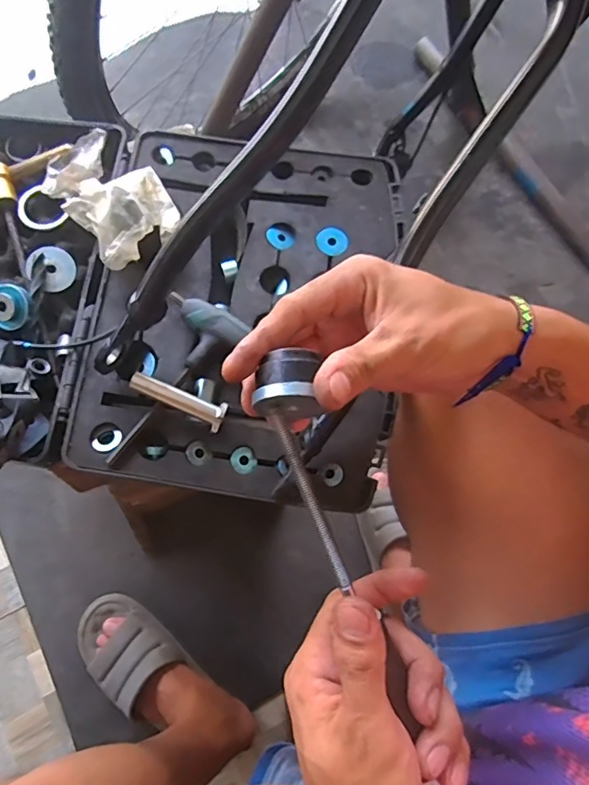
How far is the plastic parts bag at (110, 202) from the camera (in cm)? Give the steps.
Edge pixels: (76, 141), (165, 243)
Real size ≈ 12.0 cm
Apparent size = √((165 − 76)² + (243 − 141)²) = 135 px
Focal length ≈ 500 px
Depth = focal length × real size ÷ apparent size = 500 × 12.0 ÷ 135 = 44.4 cm
